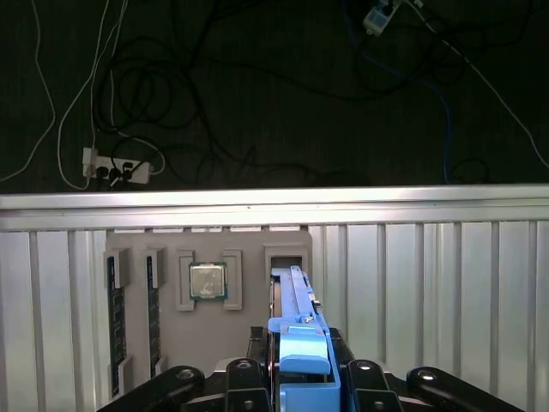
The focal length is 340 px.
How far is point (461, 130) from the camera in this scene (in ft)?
3.838

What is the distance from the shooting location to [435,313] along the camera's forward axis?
35.6 centimetres

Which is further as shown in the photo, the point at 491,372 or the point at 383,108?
the point at 383,108

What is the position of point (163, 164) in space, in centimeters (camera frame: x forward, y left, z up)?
(116.8, 38.3, 16.0)

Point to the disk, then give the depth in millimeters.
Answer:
(296, 300), 180 millimeters

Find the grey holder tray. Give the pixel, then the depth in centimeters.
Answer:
(171, 334), 34.6 centimeters

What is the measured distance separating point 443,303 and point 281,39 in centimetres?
105.8

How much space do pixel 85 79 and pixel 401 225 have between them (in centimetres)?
123.2

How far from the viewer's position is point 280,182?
1.169m

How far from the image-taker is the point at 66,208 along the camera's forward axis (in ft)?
1.137

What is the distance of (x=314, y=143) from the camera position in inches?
45.94

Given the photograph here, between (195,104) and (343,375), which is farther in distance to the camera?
(195,104)

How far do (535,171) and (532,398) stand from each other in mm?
1094

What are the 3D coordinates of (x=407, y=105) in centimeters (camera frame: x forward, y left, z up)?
(116.5, -46.0, 36.4)

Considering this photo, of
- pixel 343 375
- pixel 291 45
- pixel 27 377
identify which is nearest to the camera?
pixel 343 375

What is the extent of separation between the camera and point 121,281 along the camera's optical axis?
1.060ft

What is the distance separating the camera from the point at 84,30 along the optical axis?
3.821ft

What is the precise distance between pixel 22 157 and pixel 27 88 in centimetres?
24.1

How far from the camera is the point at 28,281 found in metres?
0.349
